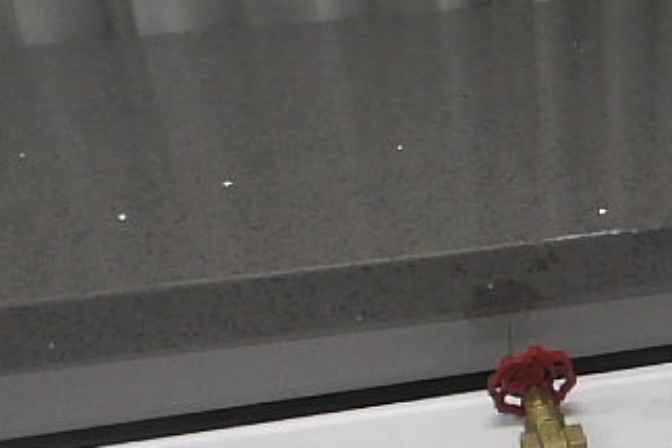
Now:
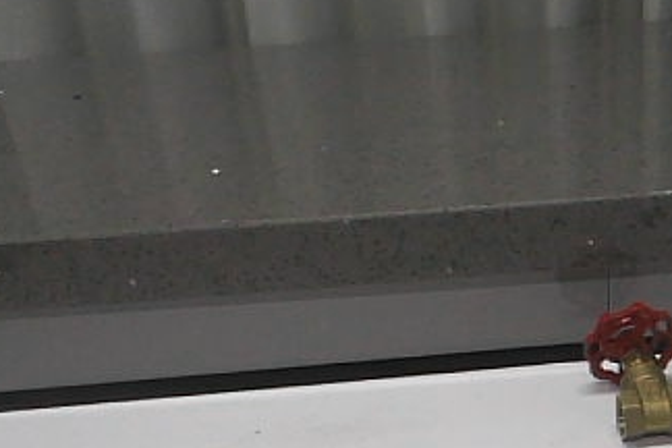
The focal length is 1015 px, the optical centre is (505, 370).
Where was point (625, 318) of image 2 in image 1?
[525, 360]
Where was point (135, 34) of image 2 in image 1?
[18, 28]
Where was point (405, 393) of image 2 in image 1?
[323, 433]
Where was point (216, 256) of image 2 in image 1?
[132, 317]
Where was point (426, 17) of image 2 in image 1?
[317, 4]
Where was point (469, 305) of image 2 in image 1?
[379, 347]
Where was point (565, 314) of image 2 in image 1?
[469, 349]
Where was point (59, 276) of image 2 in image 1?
out of view
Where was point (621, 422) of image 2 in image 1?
out of view
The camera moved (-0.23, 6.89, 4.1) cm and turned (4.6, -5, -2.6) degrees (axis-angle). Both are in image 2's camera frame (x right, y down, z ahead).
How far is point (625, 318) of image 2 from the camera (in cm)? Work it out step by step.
Match in image 1: (525, 360)
Lens distortion: small
Corrected for the turn = (525, 360) rotated by (-4.6, 5, 2.6) degrees = (613, 445)
Parallax in y = 445 - 318 = 127 px
Pixels from centre = 445 - 370 = 75 px
Depth = (focal length * move down - pixels from centre * move ahead) / parallax = (1015 * 6.89 - 75 * 4.1) / 127 = (6993.35 - 307.5) / 127 = 6685.85 / 127 = 52.6 cm
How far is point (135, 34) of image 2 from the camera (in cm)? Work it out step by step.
Match in image 1: (18, 28)
Lens distortion: small
Corrected for the turn = (18, 28) rotated by (-4.6, 5, 2.6) degrees = (146, 109)
Parallax in y = 109 - 34 = 75 px
Pixels from centre = 109 - 370 = -261 px
Depth = (focal length * move down - pixels from centre * move ahead) / parallax = (1015 * 6.89 - (-261) * 4.1) / 75 = (6993.35 - (-1070.1)) / 75 = 8063.45 / 75 = 107.5 cm
